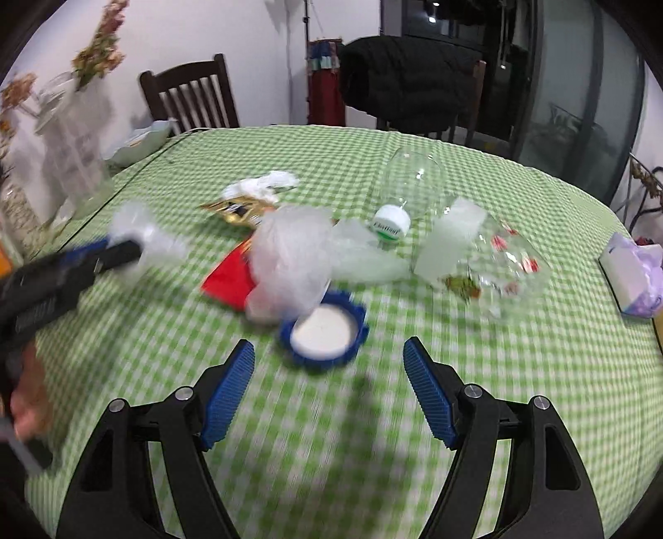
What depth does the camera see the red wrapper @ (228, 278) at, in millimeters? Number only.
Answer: 171
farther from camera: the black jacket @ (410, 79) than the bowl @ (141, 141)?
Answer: yes
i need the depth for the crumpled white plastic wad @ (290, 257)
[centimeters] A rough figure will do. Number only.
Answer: 15
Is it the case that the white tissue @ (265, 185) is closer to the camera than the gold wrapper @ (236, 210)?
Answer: no
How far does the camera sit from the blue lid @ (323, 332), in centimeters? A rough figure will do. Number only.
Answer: 15
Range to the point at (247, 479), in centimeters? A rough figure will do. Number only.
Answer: 10
